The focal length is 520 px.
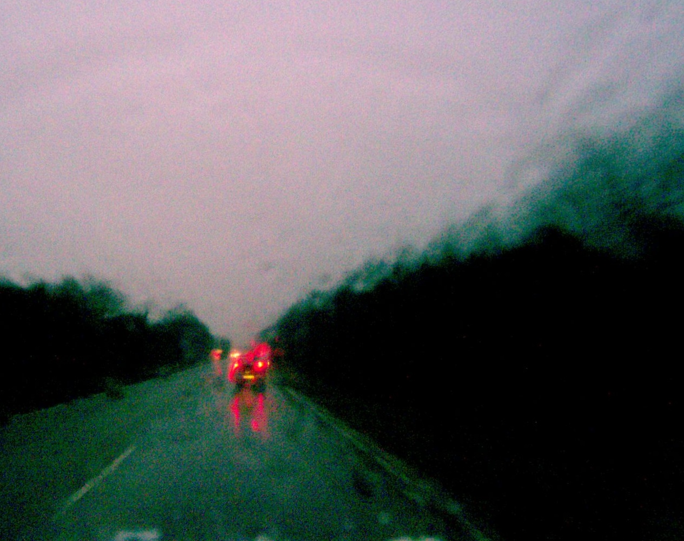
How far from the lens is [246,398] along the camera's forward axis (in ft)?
76.6

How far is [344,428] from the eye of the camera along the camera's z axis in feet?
35.2

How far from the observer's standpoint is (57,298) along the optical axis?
26.6 m

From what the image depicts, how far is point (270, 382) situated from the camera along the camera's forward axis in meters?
23.7

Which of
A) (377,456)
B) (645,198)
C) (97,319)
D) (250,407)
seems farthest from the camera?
(97,319)

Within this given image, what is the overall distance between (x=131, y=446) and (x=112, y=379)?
27.0 m

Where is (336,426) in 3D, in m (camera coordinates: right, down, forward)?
(-0.14, 3.26, 10.98)

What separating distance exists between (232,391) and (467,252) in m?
11.6

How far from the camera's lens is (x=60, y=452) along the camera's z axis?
7.19 meters

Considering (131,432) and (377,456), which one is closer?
(377,456)

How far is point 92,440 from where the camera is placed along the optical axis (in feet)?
28.3

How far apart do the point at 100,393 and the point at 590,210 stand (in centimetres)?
1722

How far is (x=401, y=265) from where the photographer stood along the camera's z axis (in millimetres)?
30589

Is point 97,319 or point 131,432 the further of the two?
point 97,319

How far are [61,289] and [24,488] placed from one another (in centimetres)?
2668

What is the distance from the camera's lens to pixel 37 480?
5.54m

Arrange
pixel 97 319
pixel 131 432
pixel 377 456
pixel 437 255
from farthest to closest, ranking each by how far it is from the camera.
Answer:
pixel 97 319 → pixel 437 255 → pixel 131 432 → pixel 377 456

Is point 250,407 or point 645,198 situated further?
point 250,407

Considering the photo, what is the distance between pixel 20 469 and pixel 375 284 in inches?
796

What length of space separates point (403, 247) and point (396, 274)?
5.15ft

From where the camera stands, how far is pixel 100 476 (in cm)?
597

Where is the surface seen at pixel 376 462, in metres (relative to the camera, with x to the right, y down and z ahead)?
(0.50, 2.82, 7.73)

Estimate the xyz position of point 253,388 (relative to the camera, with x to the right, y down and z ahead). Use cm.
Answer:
(-409, 533, 2350)
